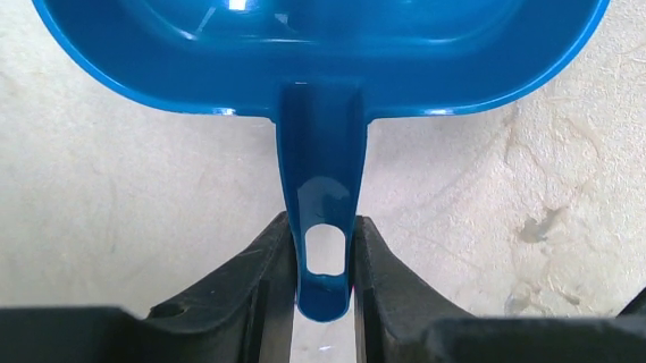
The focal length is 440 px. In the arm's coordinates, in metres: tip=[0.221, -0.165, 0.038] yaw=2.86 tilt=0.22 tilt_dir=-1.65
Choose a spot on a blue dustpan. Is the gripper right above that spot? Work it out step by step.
Blue dustpan: pixel (321, 3)
Spot straight below the gripper: (331, 170)
Gap right in the image ≈ 0.000 m
Gap up in the image ≈ 0.070 m
Image right, in the arm's axes = (cos(yaw), sin(yaw)) = (cos(2.86), sin(2.86)) = (-0.961, 0.278)
Image up, in the arm's axes = (-sin(yaw), cos(yaw)) = (-0.278, -0.961)
Move = gap right · image right + gap up · image up = 0.000 · (-0.961, 0.278) + 0.070 · (-0.278, -0.961) = (-0.019, -0.067) m
Goal = tip + move = (0.221, -0.165) + (-0.019, -0.067) = (0.202, -0.232) m
Distance to move = √((-0.019)² + (-0.067)²) = 0.070 m
Lined up (within 0.02 m)? 0.070 ≥ 0.02, so no
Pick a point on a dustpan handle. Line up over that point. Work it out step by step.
Dustpan handle: pixel (321, 123)
Spot straight below the gripper: (331, 170)
Gap right in the image ≈ 0.001 m
Gap up in the image ≈ 0.047 m
Image right, in the arm's axes = (cos(yaw), sin(yaw)) = (cos(2.86), sin(2.86)) = (-0.961, 0.278)
Image up, in the arm's axes = (-sin(yaw), cos(yaw)) = (-0.278, -0.961)
Move = gap right · image right + gap up · image up = 0.001 · (-0.961, 0.278) + 0.047 · (-0.278, -0.961) = (-0.014, -0.045) m
Goal = tip + move = (0.221, -0.165) + (-0.014, -0.045) = (0.207, -0.210) m
Distance to move = √((-0.014)² + (-0.045)²) = 0.047 m
Lined up before moving (within 0.02 m)? 0.047 ≥ 0.02, so no
